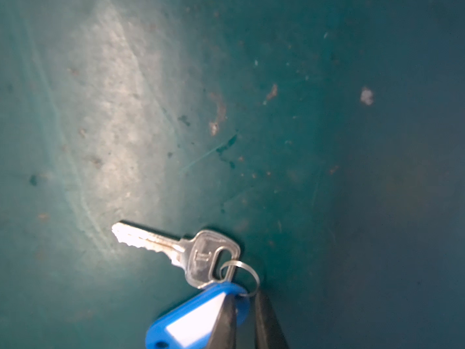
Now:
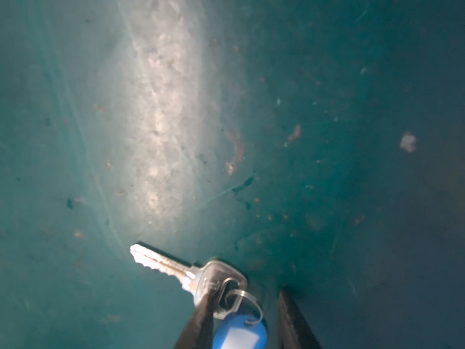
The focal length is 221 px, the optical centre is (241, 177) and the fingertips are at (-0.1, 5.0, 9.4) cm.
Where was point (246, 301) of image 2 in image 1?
[241, 271]
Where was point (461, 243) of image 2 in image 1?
[417, 183]
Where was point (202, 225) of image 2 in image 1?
[186, 190]
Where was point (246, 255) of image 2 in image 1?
[233, 217]
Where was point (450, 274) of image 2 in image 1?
[411, 214]
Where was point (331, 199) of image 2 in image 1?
[308, 152]
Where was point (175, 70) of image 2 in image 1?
[156, 34]
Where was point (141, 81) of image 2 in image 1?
[120, 44]
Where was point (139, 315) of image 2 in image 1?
[117, 305]
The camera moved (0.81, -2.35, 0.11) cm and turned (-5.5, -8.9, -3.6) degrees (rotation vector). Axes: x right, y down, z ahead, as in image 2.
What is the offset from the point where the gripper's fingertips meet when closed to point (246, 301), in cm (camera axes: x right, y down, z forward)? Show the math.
Match in image 1: (241, 271)
Lens distortion: small
With the camera's turn undone = (241, 271) rotated by (5.5, 8.9, 3.6) degrees = (270, 249)
Parallax in y = 249 - 301 = -52 px
Pixels from centre = 249 - 177 = 72 px
Depth = (focal length * move down - pixels from centre * move ahead) / parallax = (221 * (-2.35) - 72 * 0.11) / (-52) = (-519.35 - 7.92) / (-52) = -527.27 / (-52) = 10.1 cm
Right of the camera ≈ 0.2 cm
Down from the camera ≈ 5.4 cm
Offset = (right, down, depth) - fingertips = (0.2, 5.4, 10.1) - (-0.1, 5.0, 9.4) = (0.3, 0.4, 0.7) cm
Between the fingers? yes
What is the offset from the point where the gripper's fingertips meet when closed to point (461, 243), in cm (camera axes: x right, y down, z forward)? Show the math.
Match in image 1: (417, 183)
Lens distortion: small
With the camera's turn undone = (417, 183) rotated by (5.5, 8.9, 3.6) degrees = (481, 175)
Parallax in y = 175 - 243 = -68 px
Pixels from centre = 175 - 177 = -2 px
Depth = (focal length * move down - pixels from centre * move ahead) / parallax = (221 * (-2.35) - (-2) * 0.11) / (-68) = (-519.35 - (-0.22)) / (-68) = -519.13 / (-68) = 7.6 cm
Right of the camera = (x - centre x) * depth / focal length = (461 - 241) * 7.6 / 221 = 7.6 cm
Down from the camera = (y - centre y) * depth / focal length = (243 - 177) * 7.6 / 221 = 2.3 cm
Offset = (right, down, depth) - fingertips = (7.6, 2.3, 7.6) - (-0.1, 5.0, 9.4) = (7.7, -2.7, -1.8) cm
Between the fingers? no
